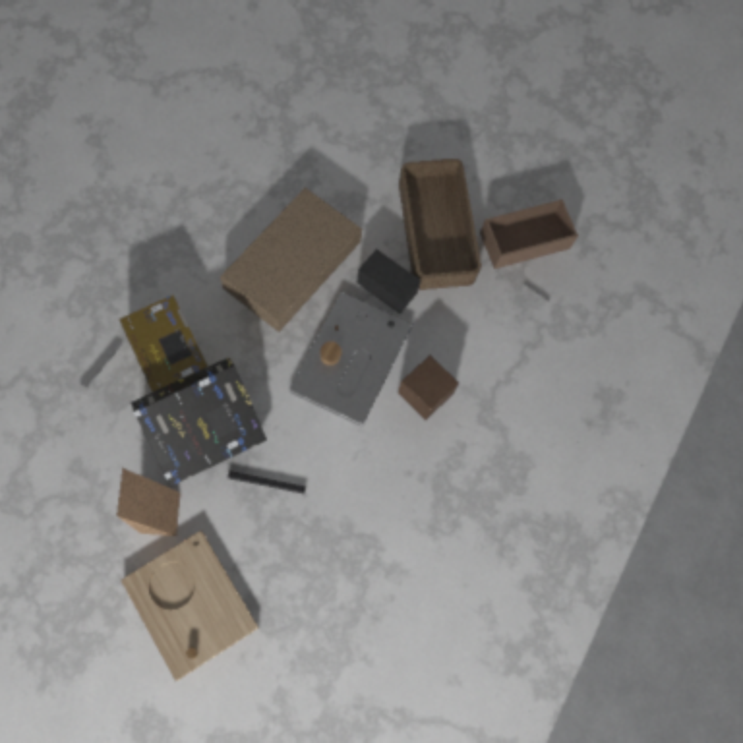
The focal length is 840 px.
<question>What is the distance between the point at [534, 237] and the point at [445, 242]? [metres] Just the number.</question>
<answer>0.100</answer>
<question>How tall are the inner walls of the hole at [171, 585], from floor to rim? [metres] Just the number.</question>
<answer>0.006</answer>
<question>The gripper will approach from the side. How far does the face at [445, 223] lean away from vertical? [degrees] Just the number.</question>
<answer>90</answer>
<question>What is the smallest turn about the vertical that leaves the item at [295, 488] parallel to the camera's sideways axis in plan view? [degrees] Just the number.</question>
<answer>10</answer>
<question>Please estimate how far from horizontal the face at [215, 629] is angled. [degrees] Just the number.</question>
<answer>0</answer>
